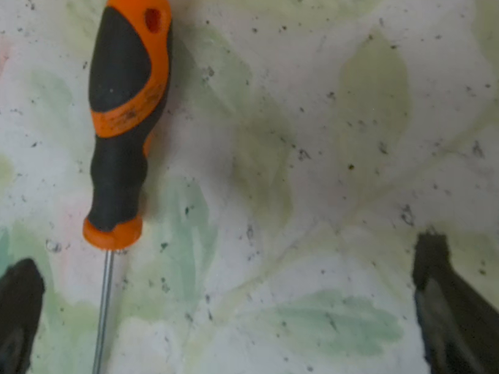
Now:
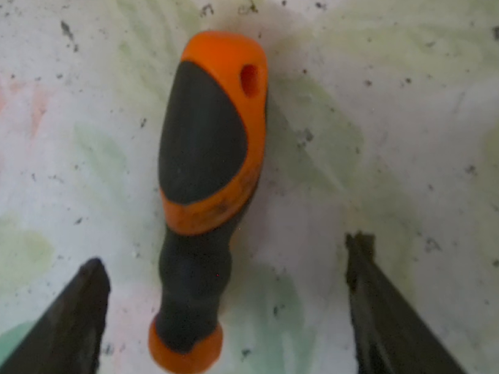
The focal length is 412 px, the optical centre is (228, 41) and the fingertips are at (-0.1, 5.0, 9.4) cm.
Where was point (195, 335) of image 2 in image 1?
[119, 217]
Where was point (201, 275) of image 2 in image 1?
[120, 167]
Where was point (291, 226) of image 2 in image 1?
[198, 143]
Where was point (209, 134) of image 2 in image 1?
[121, 60]
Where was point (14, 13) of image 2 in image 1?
out of view
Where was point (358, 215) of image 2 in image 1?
[248, 133]
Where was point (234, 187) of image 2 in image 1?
[140, 98]
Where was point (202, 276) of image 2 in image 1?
[121, 168]
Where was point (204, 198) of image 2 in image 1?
[118, 106]
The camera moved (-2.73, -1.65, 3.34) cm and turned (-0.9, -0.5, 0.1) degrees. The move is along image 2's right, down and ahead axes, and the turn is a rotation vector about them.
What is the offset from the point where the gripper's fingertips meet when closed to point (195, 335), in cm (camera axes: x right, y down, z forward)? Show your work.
In image 1: (119, 217)
Lens distortion: small
Without the rotation = (119, 217) rotated by (0.9, 0.5, -0.1) degrees = (124, 209)
Shift in y = 209 - 335 = -126 px
Pixels from centre = 209 - 41 = 168 px
Depth = (focal length * move down - pixels from centre * move ahead) / shift = (412 * (-1.65) - 168 * 3.34) / (-126) = (-679.8 - 561.12) / (-126) = -1240.92 / (-126) = 9.8 cm
Right of the camera ≈ -0.8 cm
Down from the camera ≈ 6.5 cm
From the fingertips = (right, down, depth) - fingertips = (-0.8, 6.5, 9.8) - (-0.1, 5.0, 9.4) = (-0.7, 1.5, 0.4) cm
Would closing now pinch that exact spot? maybe
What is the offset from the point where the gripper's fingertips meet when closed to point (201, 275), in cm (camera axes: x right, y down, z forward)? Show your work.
In image 1: (120, 167)
Lens distortion: small
Without the rotation = (120, 167) rotated by (0.9, 0.5, -0.1) degrees = (125, 160)
Shift in y = 160 - 275 = -115 px
Pixels from centre = 160 - 41 = 119 px
Depth = (focal length * move down - pixels from centre * move ahead) / shift = (412 * (-1.65) - 119 * 3.34) / (-115) = (-679.8 - 397.46) / (-115) = -1077.26 / (-115) = 9.4 cm
Right of the camera ≈ -0.6 cm
Down from the camera ≈ 5.0 cm
From the fingertips = (right, down, depth) - fingertips = (-0.6, 5.0, 9.4) - (-0.1, 5.0, 9.4) = (-0.5, 0.0, 0.0) cm
Would closing now pinch that exact spot? yes
